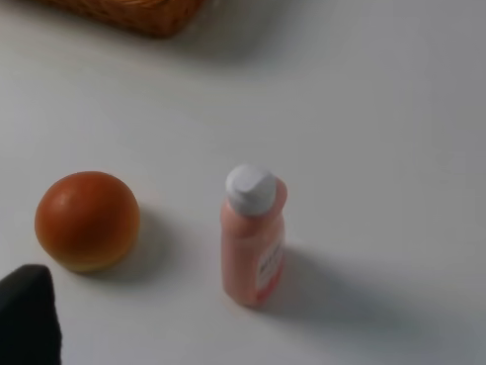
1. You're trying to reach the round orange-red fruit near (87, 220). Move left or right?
left
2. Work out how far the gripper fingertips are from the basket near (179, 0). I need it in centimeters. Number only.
43.5
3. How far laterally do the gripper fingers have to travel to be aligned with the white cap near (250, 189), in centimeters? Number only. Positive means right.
-1.1
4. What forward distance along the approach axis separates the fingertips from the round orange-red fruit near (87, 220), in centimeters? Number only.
22.4
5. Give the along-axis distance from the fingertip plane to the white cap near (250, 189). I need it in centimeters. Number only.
17.6
